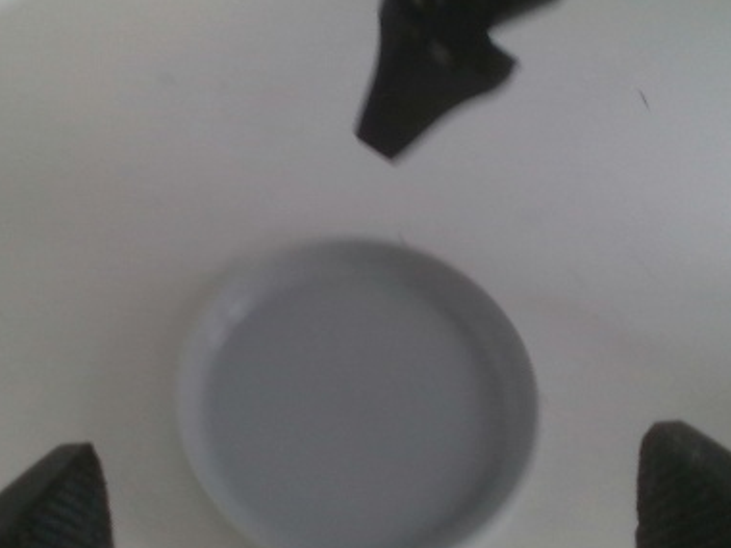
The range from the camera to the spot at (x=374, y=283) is 20in.
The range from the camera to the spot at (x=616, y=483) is 18in.
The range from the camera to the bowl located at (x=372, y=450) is 18in.
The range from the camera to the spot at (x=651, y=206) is 23in.
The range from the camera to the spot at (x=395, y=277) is 20in.
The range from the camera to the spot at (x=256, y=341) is 19in.
